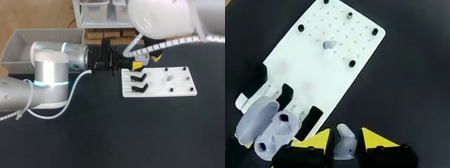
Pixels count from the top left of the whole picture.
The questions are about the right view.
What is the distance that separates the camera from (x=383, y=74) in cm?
33.2

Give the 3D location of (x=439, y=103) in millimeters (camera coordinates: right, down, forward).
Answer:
(212, 46, 330)

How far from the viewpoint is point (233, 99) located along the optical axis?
31.5cm

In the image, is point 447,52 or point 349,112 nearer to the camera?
point 349,112

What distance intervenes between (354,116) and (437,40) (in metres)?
0.250

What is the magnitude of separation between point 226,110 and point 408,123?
0.364 metres

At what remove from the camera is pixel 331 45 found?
0.300 metres

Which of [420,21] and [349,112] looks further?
[420,21]

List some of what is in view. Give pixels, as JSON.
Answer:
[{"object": "small grey earbud", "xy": [345, 145]}]

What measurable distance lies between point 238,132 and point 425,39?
1.232ft

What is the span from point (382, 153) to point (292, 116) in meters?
0.081

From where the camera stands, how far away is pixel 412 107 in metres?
0.327

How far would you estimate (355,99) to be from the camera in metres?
0.324

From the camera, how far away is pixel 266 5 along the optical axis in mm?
342

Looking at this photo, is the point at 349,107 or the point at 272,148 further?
the point at 349,107

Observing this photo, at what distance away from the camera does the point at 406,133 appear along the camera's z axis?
1.051 ft

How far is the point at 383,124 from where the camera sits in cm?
32.1

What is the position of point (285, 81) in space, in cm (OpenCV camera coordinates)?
(-9.6, -0.4, 31.7)
